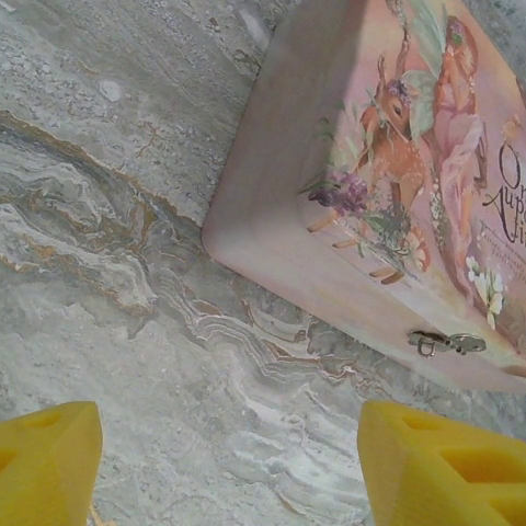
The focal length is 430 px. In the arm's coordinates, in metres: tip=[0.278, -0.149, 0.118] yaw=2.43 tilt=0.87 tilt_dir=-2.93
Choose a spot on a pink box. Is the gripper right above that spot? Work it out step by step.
Pink box: at (391, 196)
Going straight down, the gripper lands at: (82, 392)
Error right in the picture ≈ 0.092 m
Error up in the picture ≈ 0.078 m
Picture right, in the arm's axes = (cos(yaw), sin(yaw)) = (cos(2.43), sin(2.43)) = (-0.757, 0.653)
Picture up, in the arm's axes = (-sin(yaw), cos(yaw)) = (-0.653, -0.757)
Move = error right * picture right + error up * picture up = 0.092 * (-0.757, 0.653) + 0.078 * (-0.653, -0.757) = (-0.121, 0.001) m
New position = tip + move = (0.278, -0.149) + (-0.121, 0.001) = (0.157, -0.148) m
Length of the move = sqrt((-0.121)^2 + 0.001^2) = 0.121 m
Lined up (within 0.02 m)? 0.121 >= 0.02, so no
